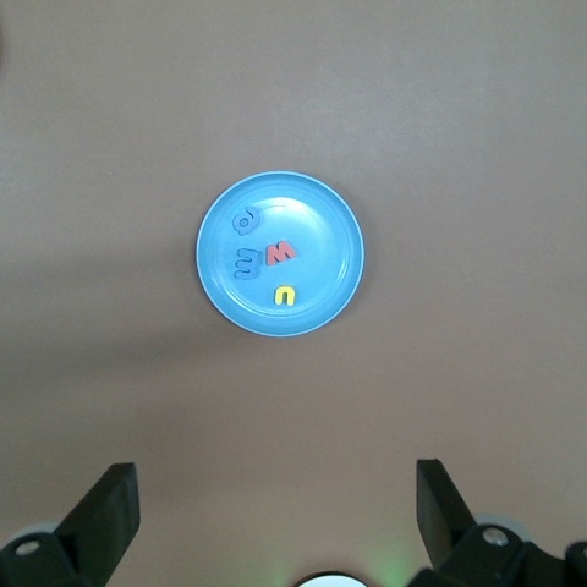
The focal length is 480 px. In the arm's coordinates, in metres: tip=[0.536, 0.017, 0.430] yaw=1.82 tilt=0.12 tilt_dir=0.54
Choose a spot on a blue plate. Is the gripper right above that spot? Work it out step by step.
Blue plate: pixel (280, 243)
Spot straight below the gripper: (285, 264)
Error right in the picture ≈ -0.005 m
Error up in the picture ≈ 0.026 m
Picture right, in the arm's axes = (cos(yaw), sin(yaw)) = (cos(1.82), sin(1.82)) = (-0.247, 0.969)
Picture up, in the arm's axes = (-sin(yaw), cos(yaw)) = (-0.969, -0.247)
Move = error right × picture right + error up × picture up = -0.005 × (-0.247, 0.969) + 0.026 × (-0.969, -0.247) = (-0.024, -0.011) m
Goal = tip + move = (0.536, 0.017) + (-0.024, -0.011) = (0.512, 0.006) m
Length of the move = √((-0.024)² + (-0.011)²) = 0.026 m
Lined up (within 0.02 m)? 0.026 ≥ 0.02, so no
